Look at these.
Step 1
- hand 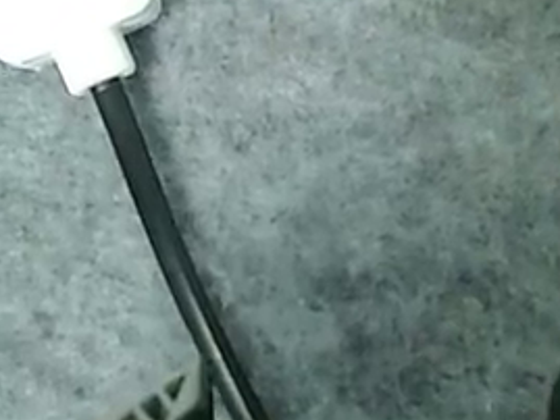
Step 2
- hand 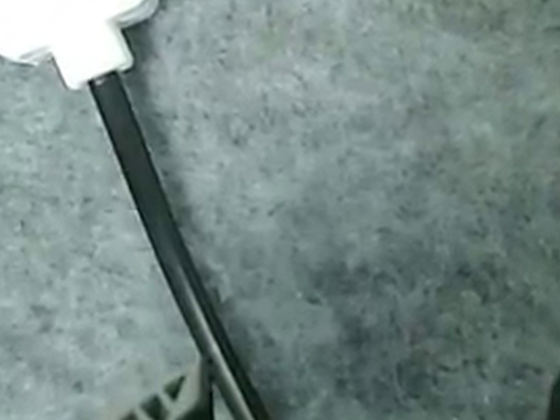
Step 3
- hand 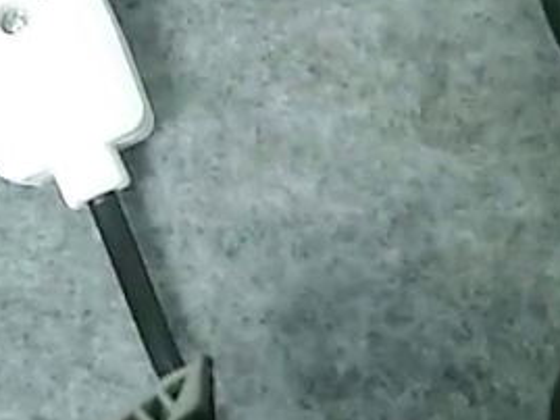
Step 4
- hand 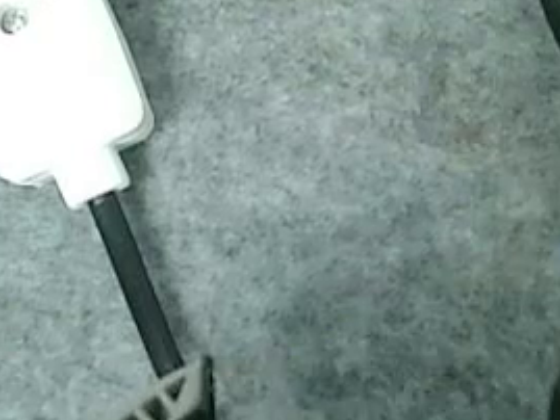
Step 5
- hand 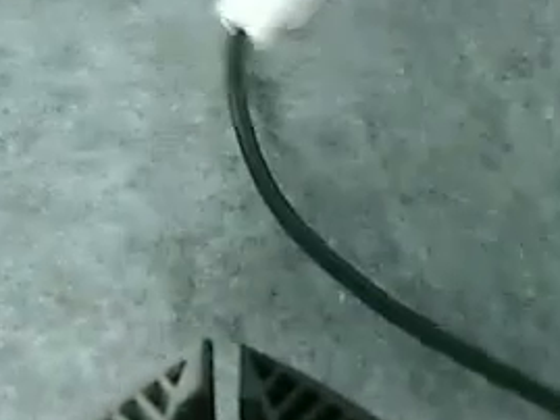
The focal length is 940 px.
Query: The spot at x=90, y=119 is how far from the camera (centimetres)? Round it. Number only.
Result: 18
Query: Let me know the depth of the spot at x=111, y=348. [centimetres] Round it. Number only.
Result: 17
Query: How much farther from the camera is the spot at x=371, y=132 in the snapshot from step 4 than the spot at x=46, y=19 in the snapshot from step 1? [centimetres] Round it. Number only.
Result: 2
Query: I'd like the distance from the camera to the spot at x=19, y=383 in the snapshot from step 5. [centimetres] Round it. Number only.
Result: 17
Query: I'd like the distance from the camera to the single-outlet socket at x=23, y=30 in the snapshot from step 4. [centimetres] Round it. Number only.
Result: 16
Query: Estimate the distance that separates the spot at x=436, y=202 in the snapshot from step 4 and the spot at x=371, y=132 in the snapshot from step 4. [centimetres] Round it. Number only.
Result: 2
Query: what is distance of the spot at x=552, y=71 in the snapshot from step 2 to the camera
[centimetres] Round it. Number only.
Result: 16
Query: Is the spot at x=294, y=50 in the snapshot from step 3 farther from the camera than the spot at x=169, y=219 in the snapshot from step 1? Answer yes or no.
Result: yes
